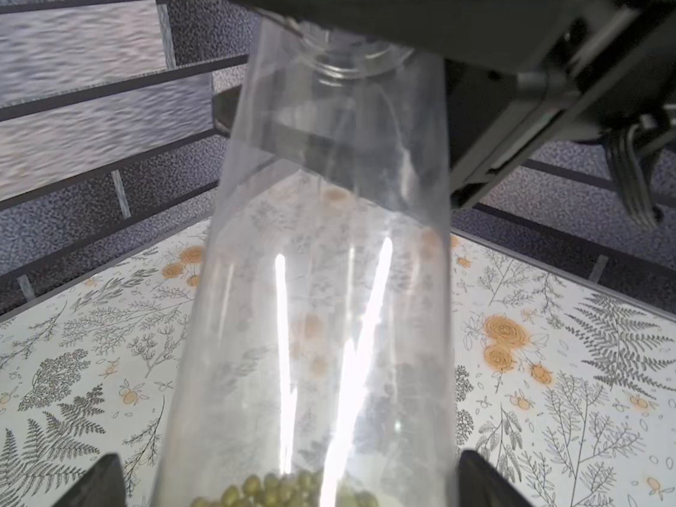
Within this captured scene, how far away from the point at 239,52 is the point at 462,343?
0.516 metres

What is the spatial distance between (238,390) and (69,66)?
0.521 meters

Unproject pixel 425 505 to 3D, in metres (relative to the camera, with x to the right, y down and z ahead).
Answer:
(0.016, 0.046, 0.084)

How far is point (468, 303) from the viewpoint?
1.692ft

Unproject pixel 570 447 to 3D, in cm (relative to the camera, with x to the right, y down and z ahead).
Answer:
(19.4, 15.4, 38.2)

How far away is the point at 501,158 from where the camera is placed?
13.2 centimetres

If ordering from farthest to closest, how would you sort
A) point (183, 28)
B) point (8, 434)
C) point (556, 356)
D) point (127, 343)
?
point (183, 28)
point (556, 356)
point (127, 343)
point (8, 434)

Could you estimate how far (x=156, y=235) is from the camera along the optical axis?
617 millimetres

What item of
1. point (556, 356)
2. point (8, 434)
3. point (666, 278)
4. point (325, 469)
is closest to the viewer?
point (325, 469)

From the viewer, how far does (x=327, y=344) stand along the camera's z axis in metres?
0.084

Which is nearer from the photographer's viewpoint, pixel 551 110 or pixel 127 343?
pixel 551 110

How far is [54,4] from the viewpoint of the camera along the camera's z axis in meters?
0.404

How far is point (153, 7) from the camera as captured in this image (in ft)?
1.619

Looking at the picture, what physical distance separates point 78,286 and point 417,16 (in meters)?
0.540

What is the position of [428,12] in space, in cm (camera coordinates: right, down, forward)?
(1.8, -4.7, 8.6)

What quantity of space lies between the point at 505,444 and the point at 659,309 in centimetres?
31.2

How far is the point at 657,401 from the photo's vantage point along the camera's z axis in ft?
1.400

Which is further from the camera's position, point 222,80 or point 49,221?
point 222,80

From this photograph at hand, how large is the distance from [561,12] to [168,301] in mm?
481

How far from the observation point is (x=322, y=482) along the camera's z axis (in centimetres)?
7.8

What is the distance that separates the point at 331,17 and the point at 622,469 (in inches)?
16.59

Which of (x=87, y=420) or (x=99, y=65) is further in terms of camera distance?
(x=99, y=65)

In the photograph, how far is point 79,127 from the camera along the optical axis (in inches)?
18.47
